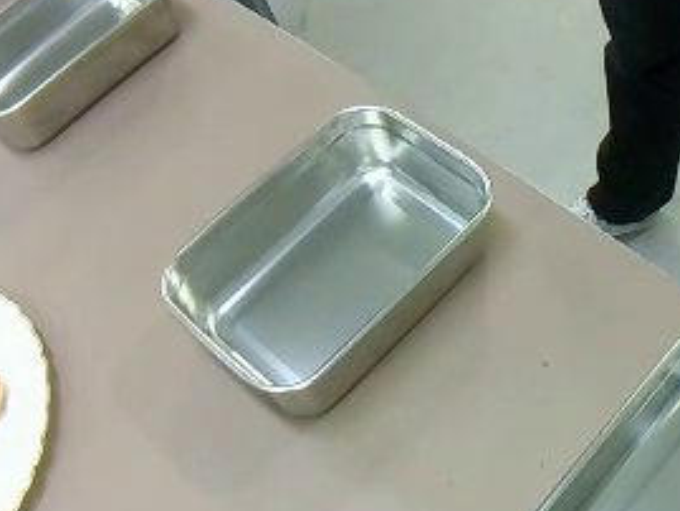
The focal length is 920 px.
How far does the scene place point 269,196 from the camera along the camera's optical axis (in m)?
0.57

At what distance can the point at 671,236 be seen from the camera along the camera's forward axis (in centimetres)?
157.5

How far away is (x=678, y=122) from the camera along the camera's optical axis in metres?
1.33

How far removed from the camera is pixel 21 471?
53.4 centimetres

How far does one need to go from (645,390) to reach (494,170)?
20.7 centimetres

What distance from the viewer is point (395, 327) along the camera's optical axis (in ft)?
1.71

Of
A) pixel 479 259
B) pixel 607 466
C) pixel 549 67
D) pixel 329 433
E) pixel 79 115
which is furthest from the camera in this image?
pixel 549 67

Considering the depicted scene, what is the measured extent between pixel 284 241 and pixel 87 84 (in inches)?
9.11

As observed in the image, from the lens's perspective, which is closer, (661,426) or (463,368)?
(661,426)

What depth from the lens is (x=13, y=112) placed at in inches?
25.82

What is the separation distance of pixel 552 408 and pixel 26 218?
1.353 ft

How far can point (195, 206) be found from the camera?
637mm

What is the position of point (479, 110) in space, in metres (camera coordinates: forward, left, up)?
(1.848, -0.280, 0.302)

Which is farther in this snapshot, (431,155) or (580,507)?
(431,155)

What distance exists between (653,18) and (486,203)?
73.2 cm

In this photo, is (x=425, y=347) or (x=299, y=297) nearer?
(x=425, y=347)

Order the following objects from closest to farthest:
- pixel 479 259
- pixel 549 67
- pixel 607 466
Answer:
pixel 607 466 → pixel 479 259 → pixel 549 67

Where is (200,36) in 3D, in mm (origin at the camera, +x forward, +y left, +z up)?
(734, 118, 179)

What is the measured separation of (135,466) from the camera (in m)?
0.54

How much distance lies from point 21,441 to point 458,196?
317 millimetres

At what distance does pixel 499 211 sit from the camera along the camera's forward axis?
1.905 feet

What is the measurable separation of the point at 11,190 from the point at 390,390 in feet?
1.17

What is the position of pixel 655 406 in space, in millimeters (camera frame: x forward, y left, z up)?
(460, -168, -80)
